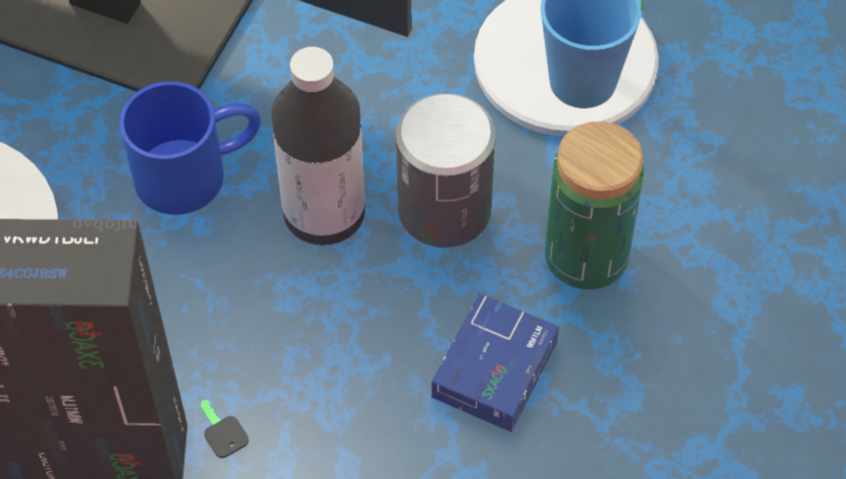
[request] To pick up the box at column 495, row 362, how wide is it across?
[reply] 0.2 ft
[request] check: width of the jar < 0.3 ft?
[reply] Yes
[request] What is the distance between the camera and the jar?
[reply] 4.4 ft
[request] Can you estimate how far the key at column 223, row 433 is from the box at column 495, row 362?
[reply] 0.7 ft
